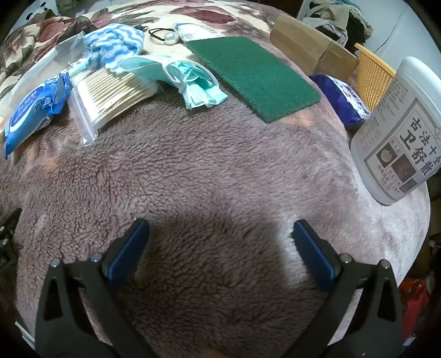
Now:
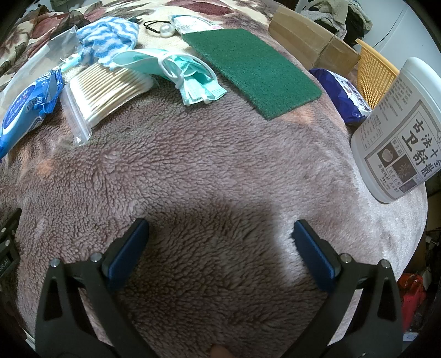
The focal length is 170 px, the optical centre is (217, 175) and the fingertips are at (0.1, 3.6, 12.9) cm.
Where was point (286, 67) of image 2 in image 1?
[285, 73]
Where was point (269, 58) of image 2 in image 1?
[269, 65]
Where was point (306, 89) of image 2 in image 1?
[304, 94]
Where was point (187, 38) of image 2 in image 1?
[190, 45]
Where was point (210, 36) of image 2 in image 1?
[213, 44]
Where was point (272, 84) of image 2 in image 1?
[272, 89]
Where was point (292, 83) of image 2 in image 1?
[291, 88]
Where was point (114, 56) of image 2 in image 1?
[120, 62]
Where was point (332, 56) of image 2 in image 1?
[331, 62]
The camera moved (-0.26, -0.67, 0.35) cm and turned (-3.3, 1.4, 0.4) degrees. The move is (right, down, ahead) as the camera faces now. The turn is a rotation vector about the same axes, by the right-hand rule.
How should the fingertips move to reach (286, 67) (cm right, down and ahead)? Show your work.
In image 1: (285, 73)
Lens distortion: too large to triangulate
Estimated depth ≈ 15.0 cm
Right of the camera ≈ 7.7 cm
Down from the camera ≈ -12.1 cm
From the fingertips = (right, down, depth) − fingertips = (7.7, -12.1, 15.0) − (0.1, 3.6, 12.9) = (7.6, -15.7, 2.1) cm
Would closing now pinch that exact spot? no
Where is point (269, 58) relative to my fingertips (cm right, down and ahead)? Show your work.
In image 1: (269, 65)
Lens distortion: too large to triangulate
Estimated depth ≈ 15.0 cm
Right of the camera ≈ 5.8 cm
Down from the camera ≈ -13.1 cm
From the fingertips = (right, down, depth) − fingertips = (5.8, -13.1, 15.0) − (0.1, 3.6, 12.9) = (5.7, -16.7, 2.1) cm
Would closing now pinch that exact spot? no
